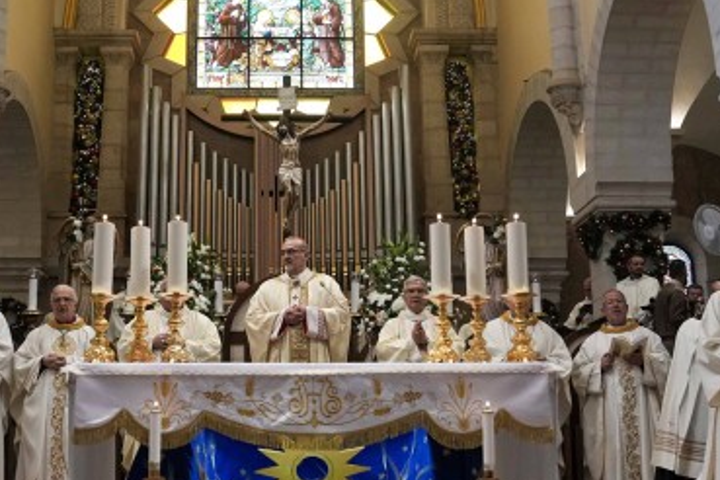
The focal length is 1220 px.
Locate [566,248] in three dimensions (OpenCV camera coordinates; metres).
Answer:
(2.72, 0.11, 16.23)

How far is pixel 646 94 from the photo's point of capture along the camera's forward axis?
12.3 meters

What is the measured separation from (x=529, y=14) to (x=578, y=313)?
4.92 metres

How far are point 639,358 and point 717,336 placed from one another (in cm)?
247

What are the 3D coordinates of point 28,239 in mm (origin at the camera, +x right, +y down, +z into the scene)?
(-4299, -11, 15554)

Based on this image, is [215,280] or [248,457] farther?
[215,280]

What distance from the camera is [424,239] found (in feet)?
53.7

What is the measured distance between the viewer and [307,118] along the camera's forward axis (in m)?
15.4

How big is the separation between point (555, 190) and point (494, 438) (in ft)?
37.9

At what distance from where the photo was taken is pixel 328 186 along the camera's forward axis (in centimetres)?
1551

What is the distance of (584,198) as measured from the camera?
12571mm

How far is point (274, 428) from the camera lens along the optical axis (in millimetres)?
4882

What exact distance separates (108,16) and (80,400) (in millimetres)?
12854

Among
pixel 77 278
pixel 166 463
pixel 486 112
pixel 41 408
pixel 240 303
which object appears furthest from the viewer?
pixel 486 112

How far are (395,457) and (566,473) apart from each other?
4.06 meters

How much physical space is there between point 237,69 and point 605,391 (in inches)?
379

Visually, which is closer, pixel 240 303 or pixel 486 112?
pixel 240 303

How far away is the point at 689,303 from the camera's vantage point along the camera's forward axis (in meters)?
9.92

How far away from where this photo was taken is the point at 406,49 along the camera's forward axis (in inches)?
689

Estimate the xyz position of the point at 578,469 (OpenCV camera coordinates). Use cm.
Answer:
(161, 170, 919)

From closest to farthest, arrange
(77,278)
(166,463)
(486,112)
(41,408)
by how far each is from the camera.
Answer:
(166,463) → (41,408) → (77,278) → (486,112)

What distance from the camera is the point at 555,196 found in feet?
53.0
